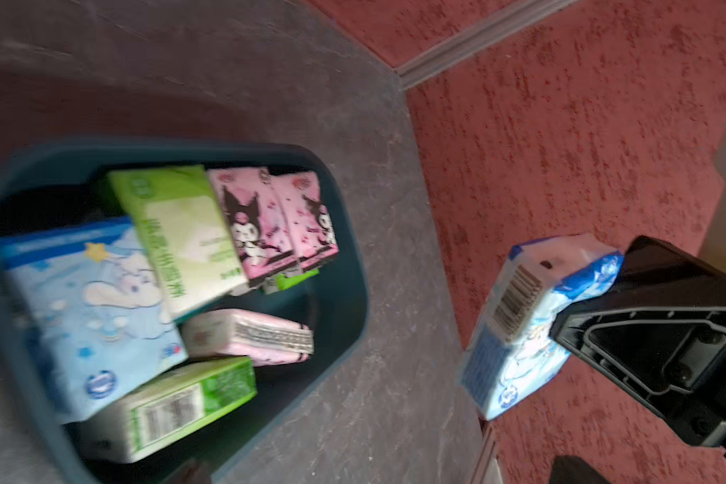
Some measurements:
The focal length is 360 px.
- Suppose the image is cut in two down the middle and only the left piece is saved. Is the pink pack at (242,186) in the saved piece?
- yes
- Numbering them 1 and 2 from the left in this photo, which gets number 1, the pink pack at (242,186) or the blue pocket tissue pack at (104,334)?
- the blue pocket tissue pack
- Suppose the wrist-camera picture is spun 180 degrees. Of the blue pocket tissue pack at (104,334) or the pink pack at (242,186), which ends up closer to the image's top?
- the blue pocket tissue pack
